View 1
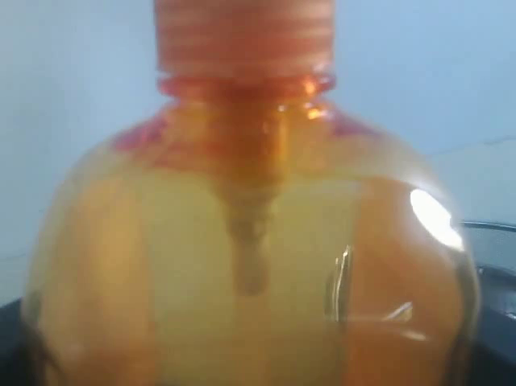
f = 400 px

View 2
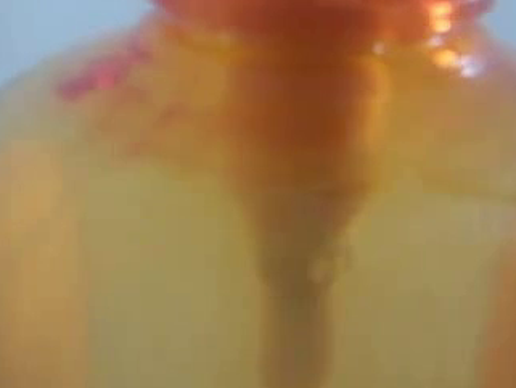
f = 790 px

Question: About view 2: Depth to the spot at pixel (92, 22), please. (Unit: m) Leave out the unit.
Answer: 0.427

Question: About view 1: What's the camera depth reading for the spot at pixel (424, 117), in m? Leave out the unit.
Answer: 0.627

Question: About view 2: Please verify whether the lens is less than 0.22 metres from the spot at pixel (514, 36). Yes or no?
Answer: no

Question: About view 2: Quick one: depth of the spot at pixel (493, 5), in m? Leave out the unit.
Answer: 0.498

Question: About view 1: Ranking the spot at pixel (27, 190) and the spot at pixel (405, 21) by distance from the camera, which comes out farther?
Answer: spot at pixel (405, 21)

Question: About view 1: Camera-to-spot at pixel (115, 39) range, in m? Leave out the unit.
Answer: 0.404

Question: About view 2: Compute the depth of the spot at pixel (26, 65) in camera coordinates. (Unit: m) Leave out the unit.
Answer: 0.430

